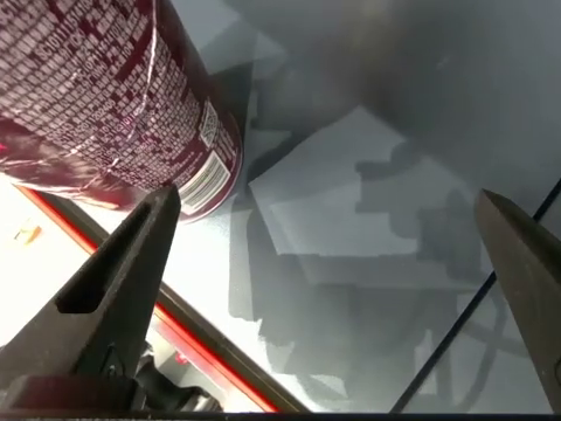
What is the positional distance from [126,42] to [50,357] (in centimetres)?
6.1

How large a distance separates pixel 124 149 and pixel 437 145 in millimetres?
150

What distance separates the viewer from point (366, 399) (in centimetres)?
16.8

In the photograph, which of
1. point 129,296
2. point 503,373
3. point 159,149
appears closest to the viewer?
point 129,296

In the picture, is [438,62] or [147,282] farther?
[438,62]

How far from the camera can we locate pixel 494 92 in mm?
194

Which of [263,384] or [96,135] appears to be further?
[263,384]

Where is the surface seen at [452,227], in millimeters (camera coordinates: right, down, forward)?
(84, 8, 181)

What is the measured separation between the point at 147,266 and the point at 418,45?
180 millimetres

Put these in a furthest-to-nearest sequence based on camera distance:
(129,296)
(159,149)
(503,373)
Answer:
(503,373)
(159,149)
(129,296)

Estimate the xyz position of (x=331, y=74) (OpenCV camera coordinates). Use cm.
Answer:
(2.7, -7.2, 19.9)

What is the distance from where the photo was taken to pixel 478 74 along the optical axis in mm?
196

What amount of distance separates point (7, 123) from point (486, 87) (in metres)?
0.21

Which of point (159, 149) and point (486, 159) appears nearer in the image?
point (159, 149)

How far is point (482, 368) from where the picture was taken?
168 mm

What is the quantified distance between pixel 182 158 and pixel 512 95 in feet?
0.57

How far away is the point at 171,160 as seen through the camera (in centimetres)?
12.1

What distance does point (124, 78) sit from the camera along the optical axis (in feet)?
0.28

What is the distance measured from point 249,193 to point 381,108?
81 millimetres

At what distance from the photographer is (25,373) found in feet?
0.21

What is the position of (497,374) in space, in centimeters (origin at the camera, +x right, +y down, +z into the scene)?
(9.8, 7.4, 16.7)

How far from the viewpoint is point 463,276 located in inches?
6.93

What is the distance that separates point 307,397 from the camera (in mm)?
172
